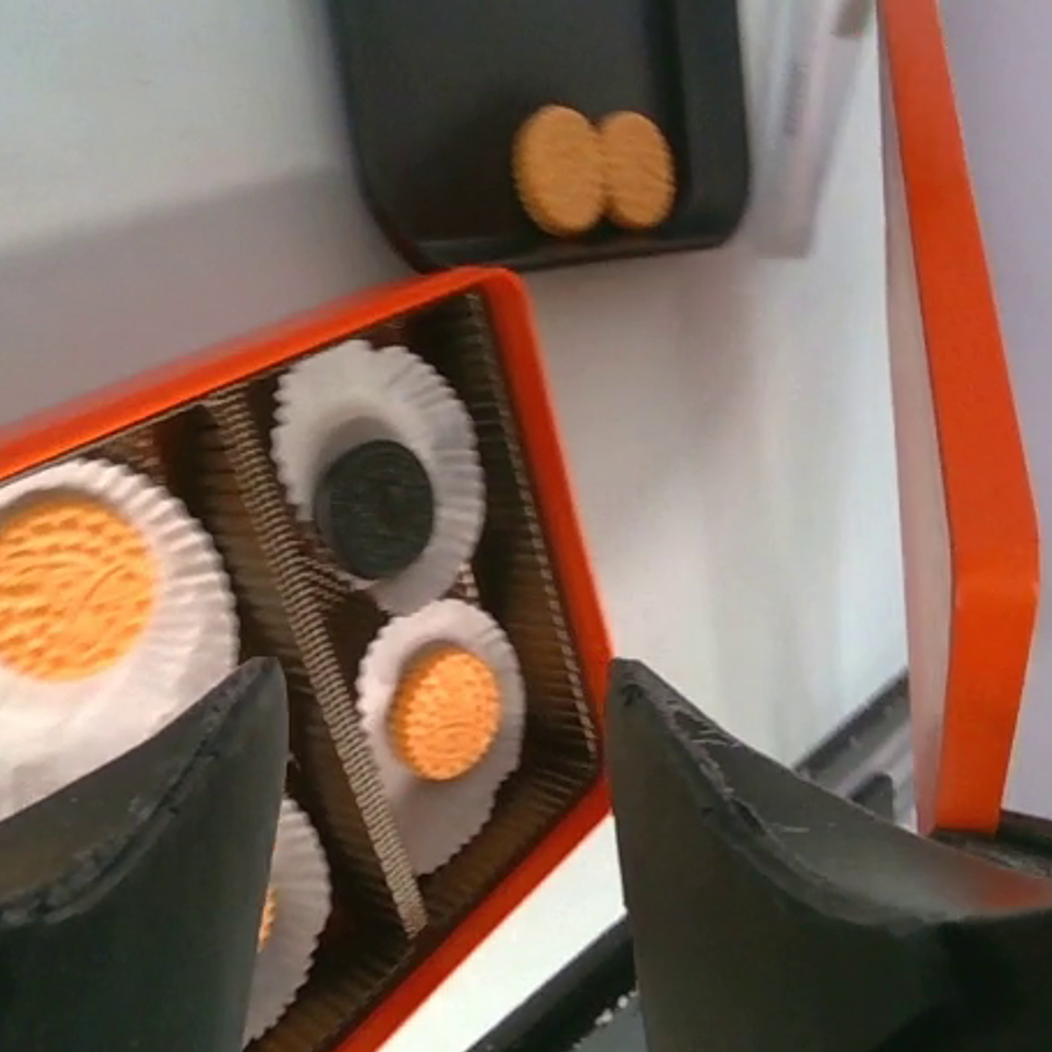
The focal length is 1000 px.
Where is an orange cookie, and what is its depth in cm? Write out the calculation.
Position in the image: (553, 160)
Edge pixels: (559, 107), (559, 234)
Span in the image = 234 - 107 = 127 px
Real span: about 4.9 cm
Distance = focal length * real span / span in the image = 1000 * 4.9 / 127 = 38.6 cm
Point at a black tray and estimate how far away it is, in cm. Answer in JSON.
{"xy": [452, 63], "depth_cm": 36.1}
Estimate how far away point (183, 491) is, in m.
0.28
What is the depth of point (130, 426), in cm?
23.6
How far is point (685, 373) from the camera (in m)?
0.48
